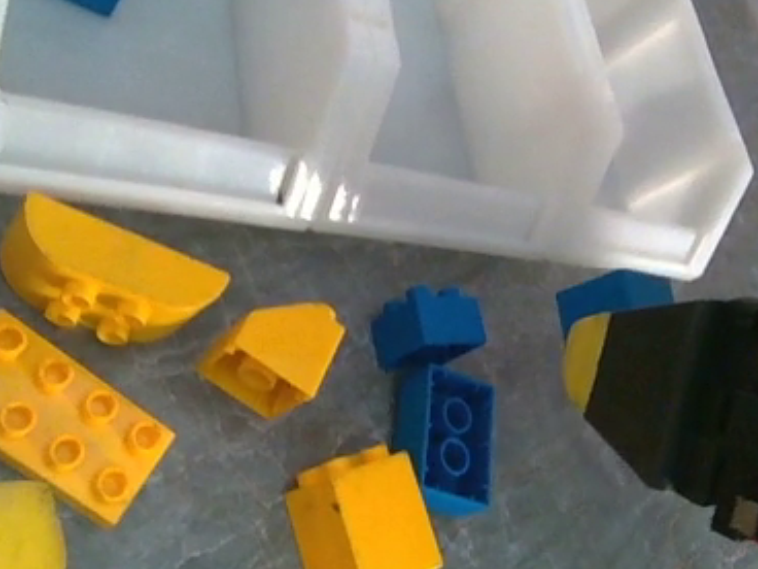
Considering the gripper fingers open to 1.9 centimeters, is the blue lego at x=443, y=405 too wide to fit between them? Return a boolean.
true

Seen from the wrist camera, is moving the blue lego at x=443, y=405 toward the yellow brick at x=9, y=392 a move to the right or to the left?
left

